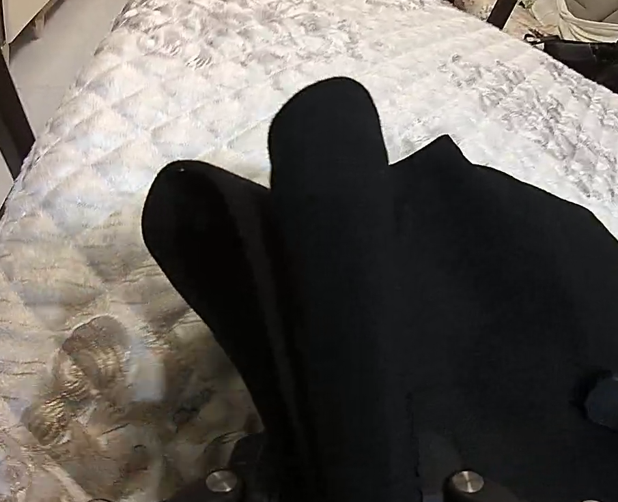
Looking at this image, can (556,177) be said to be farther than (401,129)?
Yes

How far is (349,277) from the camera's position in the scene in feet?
0.284

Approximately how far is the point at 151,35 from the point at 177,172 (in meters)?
0.173

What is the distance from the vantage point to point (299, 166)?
0.313ft

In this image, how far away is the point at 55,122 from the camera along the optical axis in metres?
0.188

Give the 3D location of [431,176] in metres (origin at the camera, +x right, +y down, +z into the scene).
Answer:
(0.061, -0.038, 0.206)

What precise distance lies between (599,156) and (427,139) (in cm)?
26.7

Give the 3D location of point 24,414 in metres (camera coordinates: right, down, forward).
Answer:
(-0.099, 0.052, 0.112)

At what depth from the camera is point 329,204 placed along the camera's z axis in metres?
0.092

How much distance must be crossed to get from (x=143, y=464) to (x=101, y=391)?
1.14 inches

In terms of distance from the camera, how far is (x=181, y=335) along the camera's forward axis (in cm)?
14.6

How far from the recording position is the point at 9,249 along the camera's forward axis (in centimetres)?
14.3

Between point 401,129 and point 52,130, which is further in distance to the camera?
point 401,129

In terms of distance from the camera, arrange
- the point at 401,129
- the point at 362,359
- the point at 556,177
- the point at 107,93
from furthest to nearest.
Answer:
the point at 556,177
the point at 401,129
the point at 107,93
the point at 362,359

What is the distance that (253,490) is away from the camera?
7.4 cm

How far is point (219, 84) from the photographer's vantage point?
0.766 ft

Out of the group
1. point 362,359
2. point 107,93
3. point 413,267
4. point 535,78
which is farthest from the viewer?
point 535,78

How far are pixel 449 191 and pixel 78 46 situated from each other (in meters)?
1.678

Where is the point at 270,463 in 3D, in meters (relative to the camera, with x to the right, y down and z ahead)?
(-0.009, 0.046, 0.083)

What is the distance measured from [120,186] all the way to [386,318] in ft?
0.462

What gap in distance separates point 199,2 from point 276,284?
0.289m

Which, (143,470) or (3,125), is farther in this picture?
(3,125)

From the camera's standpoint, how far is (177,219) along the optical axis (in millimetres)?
128
